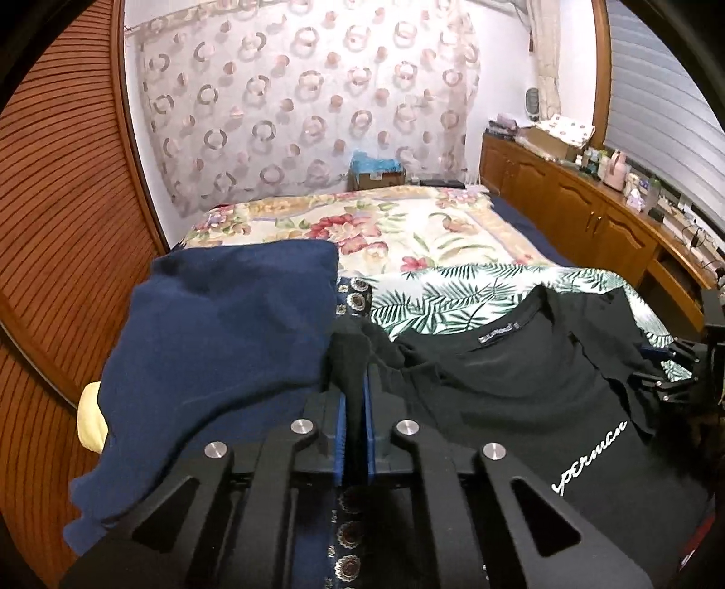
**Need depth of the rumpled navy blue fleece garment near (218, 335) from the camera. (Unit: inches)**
approx. 5.4 in

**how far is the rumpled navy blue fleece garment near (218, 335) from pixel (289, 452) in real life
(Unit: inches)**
approx. 3.7 in

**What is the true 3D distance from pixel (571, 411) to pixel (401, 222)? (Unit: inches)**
approx. 32.8 in

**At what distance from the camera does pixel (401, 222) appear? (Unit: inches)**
approx. 36.6 in

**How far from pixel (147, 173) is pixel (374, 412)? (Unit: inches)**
approx. 79.0 in

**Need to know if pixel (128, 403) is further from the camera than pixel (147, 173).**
nope

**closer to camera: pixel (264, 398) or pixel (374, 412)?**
pixel (374, 412)

